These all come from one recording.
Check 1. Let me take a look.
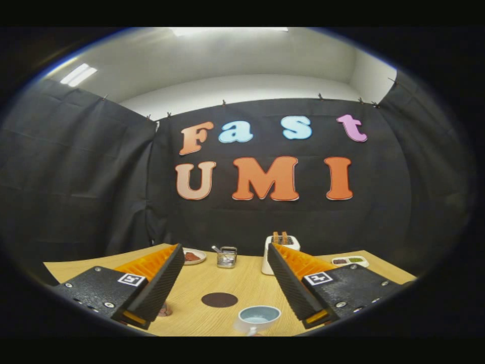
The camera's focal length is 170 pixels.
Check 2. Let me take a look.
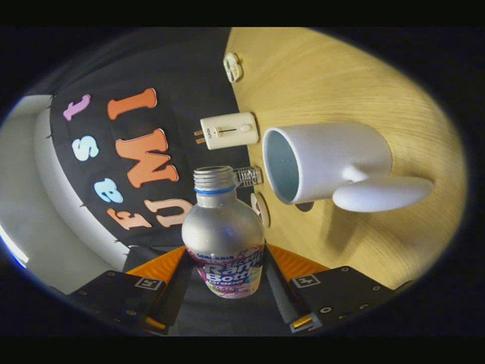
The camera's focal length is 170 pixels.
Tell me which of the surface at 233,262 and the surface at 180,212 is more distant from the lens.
The surface at 180,212.
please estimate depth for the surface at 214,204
Approx. 10.6cm.
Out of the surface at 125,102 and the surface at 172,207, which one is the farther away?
The surface at 172,207.
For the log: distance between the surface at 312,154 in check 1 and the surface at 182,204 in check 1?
Approx. 87.8cm.
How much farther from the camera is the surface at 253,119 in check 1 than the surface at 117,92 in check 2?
42.9cm.
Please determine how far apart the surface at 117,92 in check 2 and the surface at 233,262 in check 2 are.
Approx. 93.1cm.
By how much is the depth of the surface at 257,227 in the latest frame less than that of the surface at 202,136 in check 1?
93.4cm.
